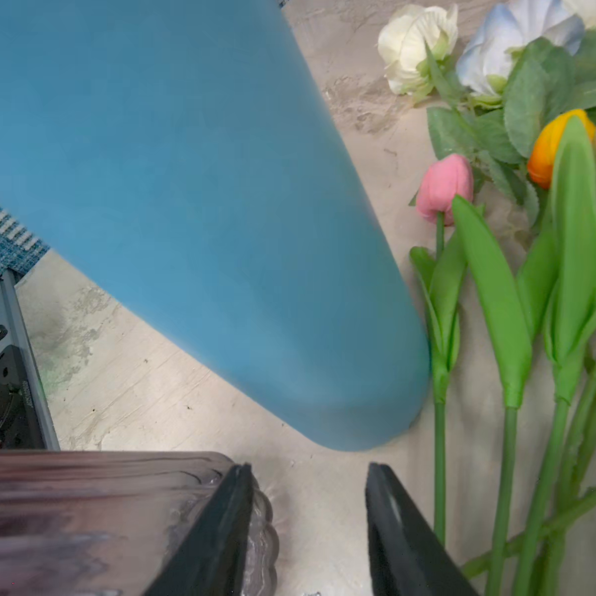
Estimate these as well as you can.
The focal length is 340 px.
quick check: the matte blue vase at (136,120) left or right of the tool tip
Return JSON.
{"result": "left"}
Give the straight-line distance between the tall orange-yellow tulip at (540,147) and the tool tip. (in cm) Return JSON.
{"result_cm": 22.2}
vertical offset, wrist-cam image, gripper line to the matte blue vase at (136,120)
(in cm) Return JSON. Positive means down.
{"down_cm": -8.7}
